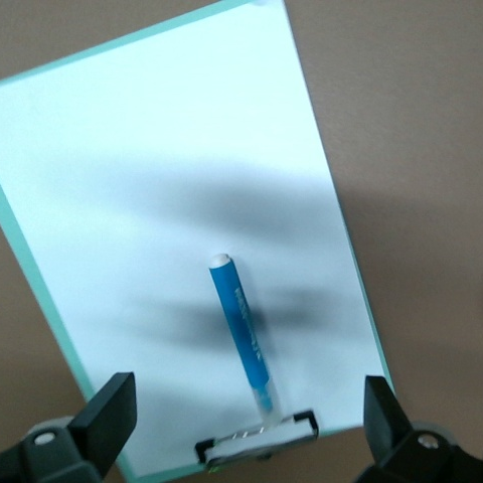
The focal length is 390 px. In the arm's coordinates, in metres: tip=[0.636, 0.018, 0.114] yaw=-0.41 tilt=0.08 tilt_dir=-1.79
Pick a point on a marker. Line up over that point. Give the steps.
Marker: at (242, 336)
Where the gripper would land: (259, 297)
Offset right in the picture ≈ -0.012 m
Offset up in the picture ≈ -0.024 m
Picture right, in the arm's axes = (cos(yaw), sin(yaw)) = (cos(-0.41), sin(-0.41)) = (0.917, -0.399)
Picture up, in the arm's axes = (-sin(yaw), cos(yaw)) = (0.399, 0.917)
Move = offset right × picture right + offset up × picture up = -0.012 × (0.917, -0.399) + (-0.024) × (0.399, 0.917) = (-0.021, -0.017) m
Goal = tip + move = (0.636, 0.018) + (-0.021, -0.017) = (0.615, 0.001) m
Length of the move = √((-0.021)² + (-0.017)²) = 0.027 m
Lined up before the move (within 0.02 m)? 0.027 ≥ 0.02, so no
